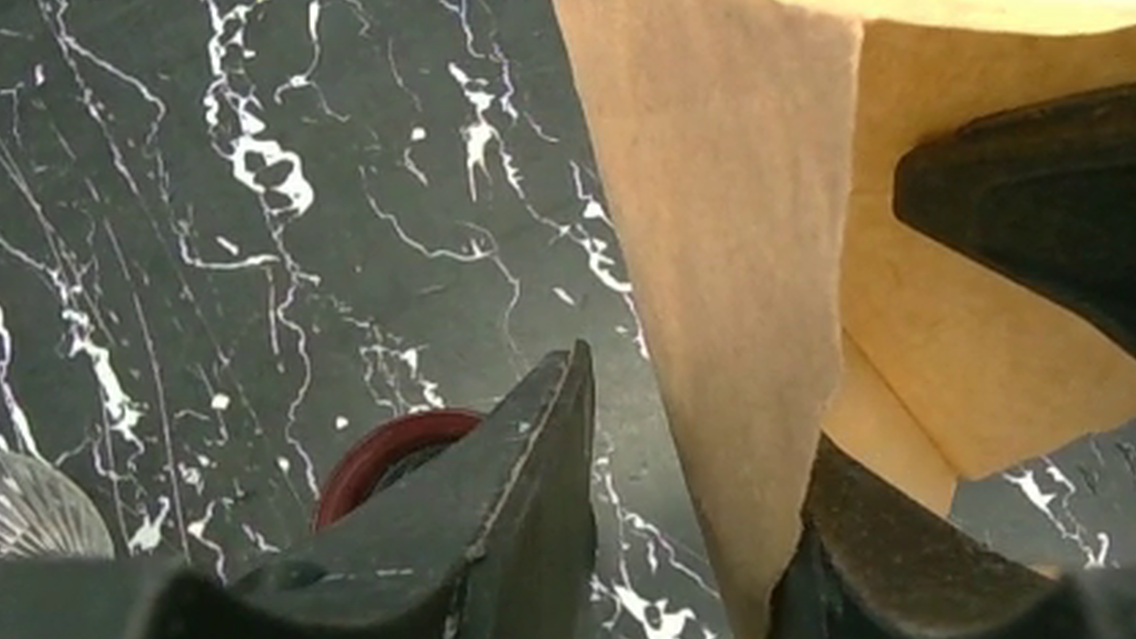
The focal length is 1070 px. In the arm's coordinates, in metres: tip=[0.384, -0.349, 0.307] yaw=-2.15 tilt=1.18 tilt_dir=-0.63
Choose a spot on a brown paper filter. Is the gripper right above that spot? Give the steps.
Brown paper filter: at (996, 376)
Going straight down, the gripper lands at: (657, 385)
Gap right in the image ≈ 0.054 m
Gap up in the image ≈ 0.005 m
Image right, in the arm's axes = (cos(yaw), sin(yaw)) = (cos(-2.15), sin(-2.15)) = (-0.547, -0.837)
Image up, in the arm's axes = (-sin(yaw), cos(yaw)) = (0.837, -0.547)
Move = gap right × image right + gap up × image up = 0.054 × (-0.547, -0.837) + 0.005 × (0.837, -0.547) = (-0.025, -0.048) m
Target = tip + move = (0.384, -0.349) + (-0.025, -0.048) = (0.359, -0.397) m
Distance to move = √((-0.025)² + (-0.048)²) = 0.054 m
Lined up (within 0.02 m)? 0.054 ≥ 0.02, so no
